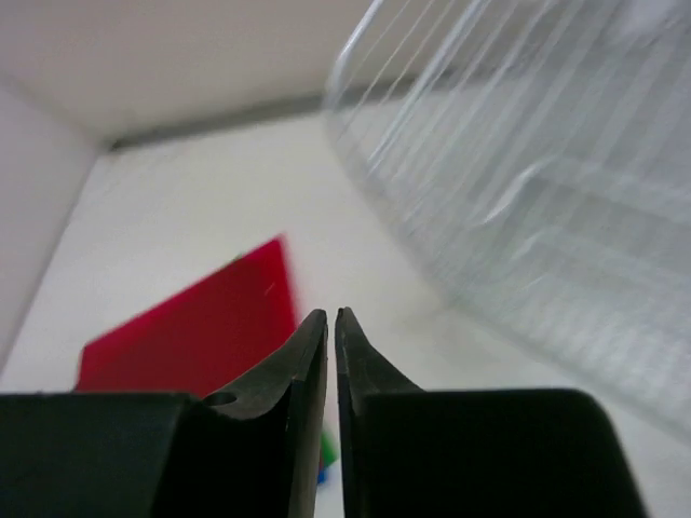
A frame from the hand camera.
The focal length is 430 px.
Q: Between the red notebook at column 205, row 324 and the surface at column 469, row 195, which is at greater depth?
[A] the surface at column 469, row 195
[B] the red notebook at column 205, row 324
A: B
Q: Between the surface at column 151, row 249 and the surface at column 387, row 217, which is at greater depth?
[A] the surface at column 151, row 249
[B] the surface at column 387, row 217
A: A
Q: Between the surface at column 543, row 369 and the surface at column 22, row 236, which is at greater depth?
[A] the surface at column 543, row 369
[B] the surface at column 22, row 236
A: B
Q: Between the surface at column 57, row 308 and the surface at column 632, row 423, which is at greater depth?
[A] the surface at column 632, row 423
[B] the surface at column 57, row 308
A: B
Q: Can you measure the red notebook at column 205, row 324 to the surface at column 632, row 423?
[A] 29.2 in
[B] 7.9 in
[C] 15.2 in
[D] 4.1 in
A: C
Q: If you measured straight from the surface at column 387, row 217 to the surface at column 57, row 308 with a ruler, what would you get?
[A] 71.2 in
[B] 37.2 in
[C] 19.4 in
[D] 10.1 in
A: C
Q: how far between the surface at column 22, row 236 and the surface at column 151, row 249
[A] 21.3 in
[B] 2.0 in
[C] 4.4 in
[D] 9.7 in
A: D
